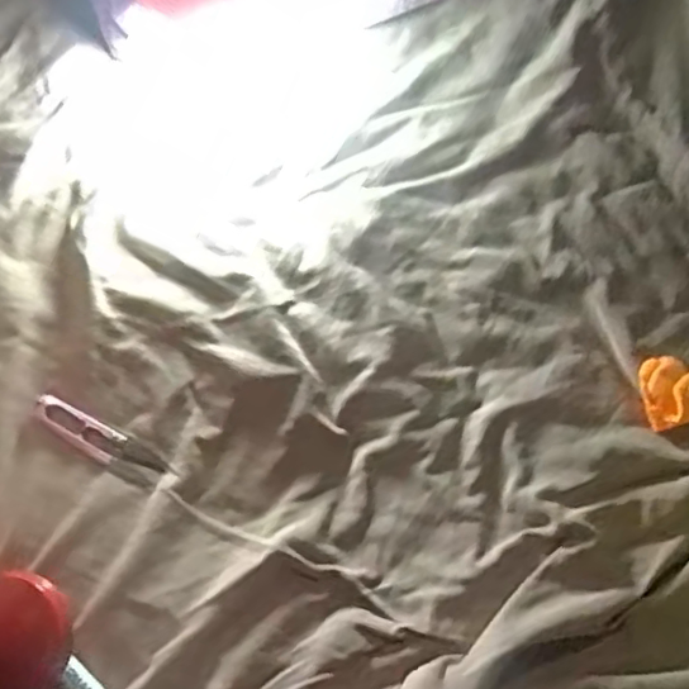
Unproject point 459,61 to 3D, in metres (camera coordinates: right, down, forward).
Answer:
(0.105, -0.259, 0.659)

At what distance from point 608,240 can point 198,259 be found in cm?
33.6

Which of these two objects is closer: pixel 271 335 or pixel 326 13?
pixel 271 335

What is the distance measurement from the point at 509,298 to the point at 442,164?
0.439 feet

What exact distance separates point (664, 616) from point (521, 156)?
37.8cm

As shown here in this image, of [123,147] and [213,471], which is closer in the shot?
[213,471]

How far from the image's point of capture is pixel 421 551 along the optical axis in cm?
49.2

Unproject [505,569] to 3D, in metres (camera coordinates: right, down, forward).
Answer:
(0.107, 0.150, 0.479)

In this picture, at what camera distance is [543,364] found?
0.548 m

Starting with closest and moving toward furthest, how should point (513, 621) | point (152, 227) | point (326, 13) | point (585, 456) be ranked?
point (513, 621) → point (585, 456) → point (152, 227) → point (326, 13)

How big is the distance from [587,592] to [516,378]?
157 millimetres

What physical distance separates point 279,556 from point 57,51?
0.487 metres

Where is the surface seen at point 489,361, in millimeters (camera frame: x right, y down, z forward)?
(110, 13, 548)

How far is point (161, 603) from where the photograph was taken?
18.02 inches

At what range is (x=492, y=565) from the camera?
0.481 m

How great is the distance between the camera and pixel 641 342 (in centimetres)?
56.3

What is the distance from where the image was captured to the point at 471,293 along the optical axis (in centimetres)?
57.2

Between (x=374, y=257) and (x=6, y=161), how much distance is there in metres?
0.309

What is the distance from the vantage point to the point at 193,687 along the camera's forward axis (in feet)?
1.430

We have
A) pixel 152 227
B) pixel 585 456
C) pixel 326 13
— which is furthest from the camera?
pixel 326 13

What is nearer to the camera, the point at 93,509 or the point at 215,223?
the point at 93,509

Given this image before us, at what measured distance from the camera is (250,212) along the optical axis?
586 mm

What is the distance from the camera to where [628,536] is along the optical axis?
485 mm
